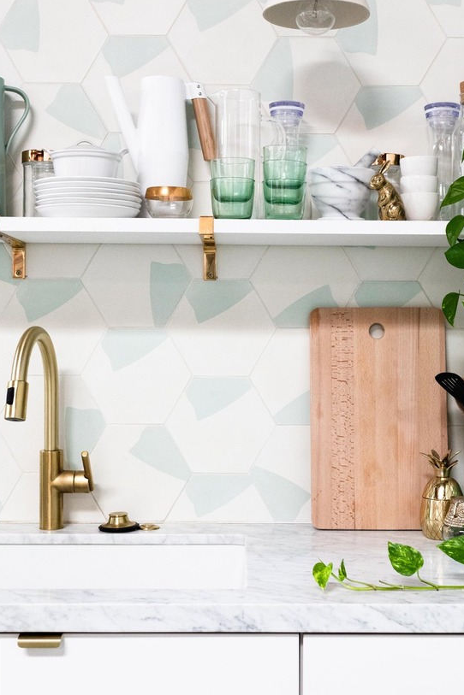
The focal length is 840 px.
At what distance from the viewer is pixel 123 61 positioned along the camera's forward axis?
1725mm

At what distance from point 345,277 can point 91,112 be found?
2.07 feet

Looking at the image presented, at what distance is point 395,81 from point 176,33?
18.4 inches

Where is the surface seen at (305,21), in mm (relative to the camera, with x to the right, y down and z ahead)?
(133, -591, 1493)

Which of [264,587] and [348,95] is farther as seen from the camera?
[348,95]

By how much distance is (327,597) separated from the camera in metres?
1.26

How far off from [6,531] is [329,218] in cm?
88

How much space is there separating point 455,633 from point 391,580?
0.45ft

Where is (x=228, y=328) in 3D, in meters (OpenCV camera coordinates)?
(-0.01, -0.04, 1.75)

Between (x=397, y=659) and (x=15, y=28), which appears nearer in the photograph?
(x=397, y=659)

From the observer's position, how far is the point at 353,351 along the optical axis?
5.60 feet

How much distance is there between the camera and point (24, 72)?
173cm

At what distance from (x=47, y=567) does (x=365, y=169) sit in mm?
972

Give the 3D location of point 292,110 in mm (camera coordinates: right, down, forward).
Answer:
(118, -462, 1610)

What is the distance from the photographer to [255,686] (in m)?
1.23

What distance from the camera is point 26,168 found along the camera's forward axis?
165cm

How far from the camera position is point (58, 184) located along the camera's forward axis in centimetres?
152

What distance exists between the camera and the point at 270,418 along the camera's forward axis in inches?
68.7

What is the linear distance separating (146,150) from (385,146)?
1.65 ft

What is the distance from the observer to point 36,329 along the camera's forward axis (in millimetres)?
1590
